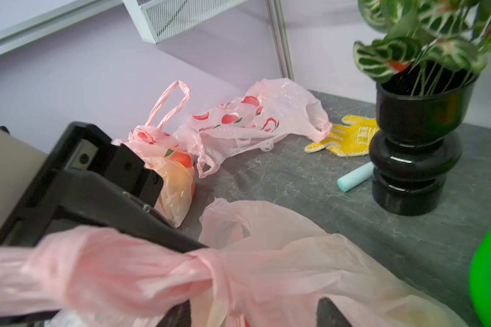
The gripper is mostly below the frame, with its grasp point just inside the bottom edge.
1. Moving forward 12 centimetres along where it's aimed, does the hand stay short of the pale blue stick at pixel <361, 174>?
yes
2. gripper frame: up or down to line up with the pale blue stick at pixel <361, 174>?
Shift down.
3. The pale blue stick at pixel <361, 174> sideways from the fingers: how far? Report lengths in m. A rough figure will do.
Something like 0.19 metres right.
